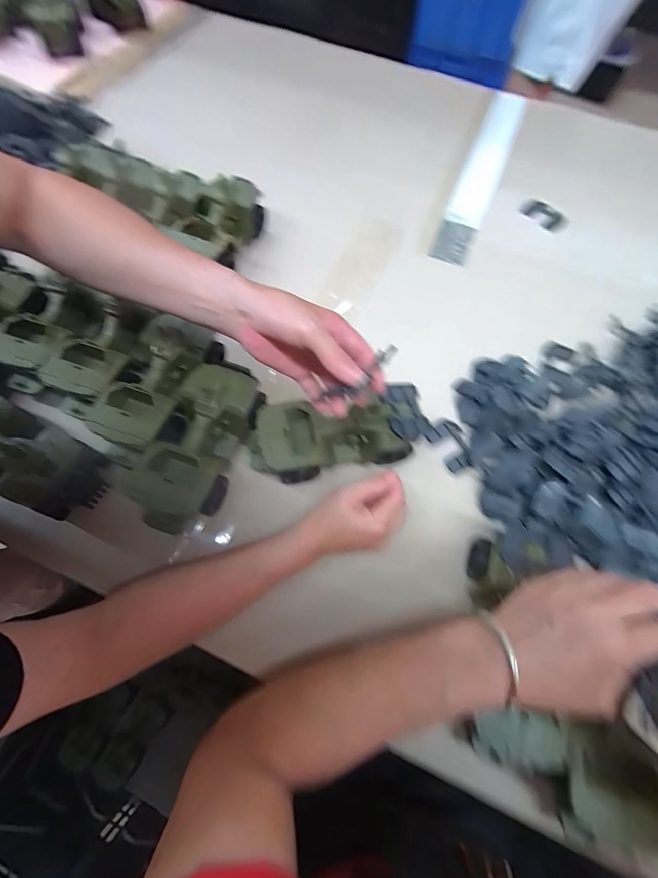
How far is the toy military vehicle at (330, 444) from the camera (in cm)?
40.7
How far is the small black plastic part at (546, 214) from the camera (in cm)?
63.0
